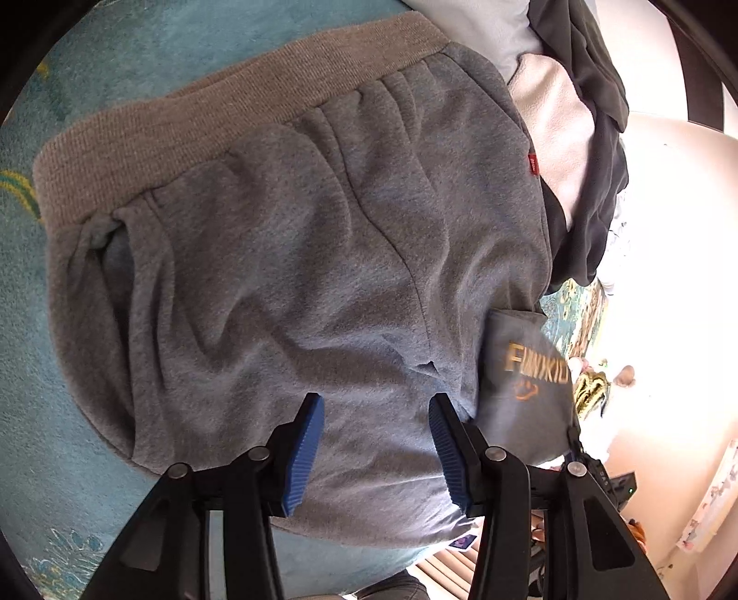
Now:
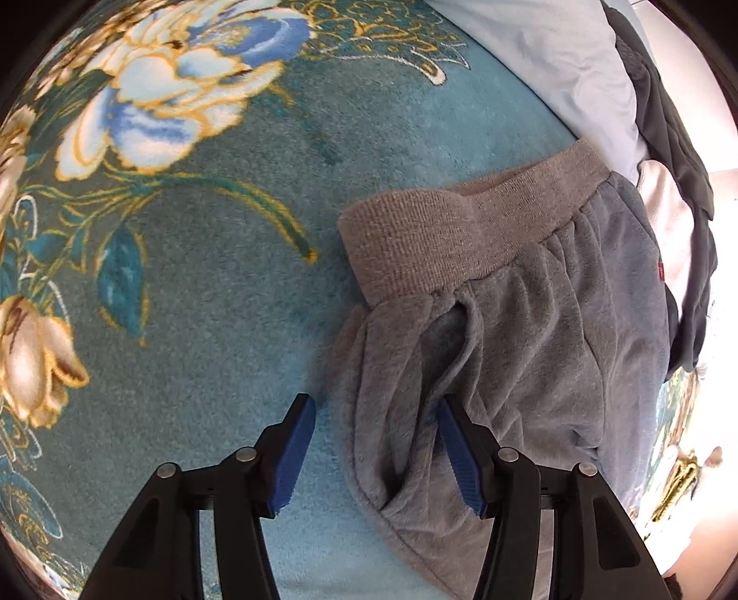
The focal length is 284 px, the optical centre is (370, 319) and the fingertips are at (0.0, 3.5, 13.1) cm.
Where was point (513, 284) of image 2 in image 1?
[216, 180]
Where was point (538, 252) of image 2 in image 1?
[262, 133]
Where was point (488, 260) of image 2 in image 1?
[179, 159]
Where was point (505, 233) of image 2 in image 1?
[225, 122]
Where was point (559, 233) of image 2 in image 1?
[326, 106]
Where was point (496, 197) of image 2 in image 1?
[230, 84]
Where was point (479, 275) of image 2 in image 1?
[162, 181]
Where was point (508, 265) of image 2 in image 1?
[213, 159]
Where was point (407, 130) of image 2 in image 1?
[143, 48]
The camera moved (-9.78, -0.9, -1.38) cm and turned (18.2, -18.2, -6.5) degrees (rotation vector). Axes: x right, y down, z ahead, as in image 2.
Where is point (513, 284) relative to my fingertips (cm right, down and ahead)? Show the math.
In image 1: (216, 180)
Lens distortion: too large to triangulate
Estimated depth ≈ 14.2 cm
Right of the camera ≈ 7.9 cm
Down from the camera ≈ -1.9 cm
Offset = (right, down, depth) − fingertips = (7.9, -1.9, 14.2) − (0.0, 3.5, 13.1) = (7.9, -5.4, 1.1) cm
Would closing now pinch that exact spot? no
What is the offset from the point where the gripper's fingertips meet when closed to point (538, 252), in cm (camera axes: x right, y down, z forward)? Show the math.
In image 1: (262, 133)
Lens distortion: too large to triangulate
Estimated depth ≈ 14.5 cm
Right of the camera ≈ 10.0 cm
Down from the camera ≈ -4.0 cm
Offset = (right, down, depth) − fingertips = (10.0, -4.0, 14.5) − (0.0, 3.5, 13.1) = (10.0, -7.5, 1.4) cm
Would closing now pinch that exact spot? no
